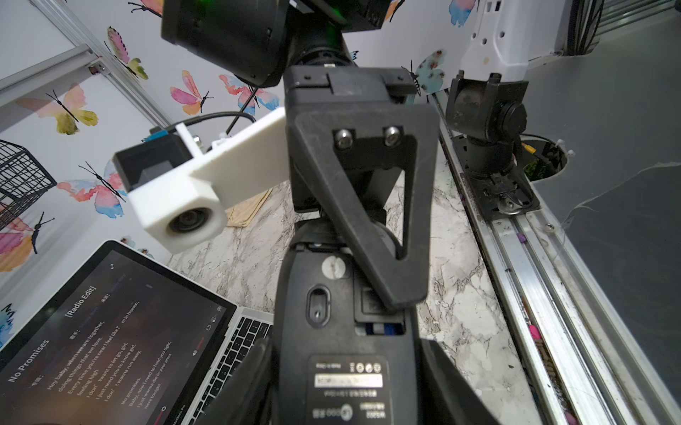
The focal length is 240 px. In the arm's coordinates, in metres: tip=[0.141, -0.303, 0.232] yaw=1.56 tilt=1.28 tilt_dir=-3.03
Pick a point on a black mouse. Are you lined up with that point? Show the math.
Black mouse: at (317, 287)
Where the gripper would land, going straight down: (343, 351)
Offset right in the picture ≈ 0.001 m
Offset up in the picture ≈ 0.012 m
Picture right, in the arm's axes = (cos(yaw), sin(yaw)) = (cos(1.56), sin(1.56)) = (0.011, 1.000)
Picture up, in the arm's axes = (-sin(yaw), cos(yaw)) = (-1.000, 0.011)
Move = offset right × picture right + offset up × picture up = 0.001 × (0.011, 1.000) + 0.012 × (-1.000, 0.011) = (-0.012, 0.001) m
New position = tip + move = (0.141, -0.303) + (-0.012, 0.001) = (0.129, -0.302) m
Length of the move = √((-0.012)² + 0.001²) = 0.012 m
Lined up (within 0.02 m)? 0.012 < 0.02, so yes
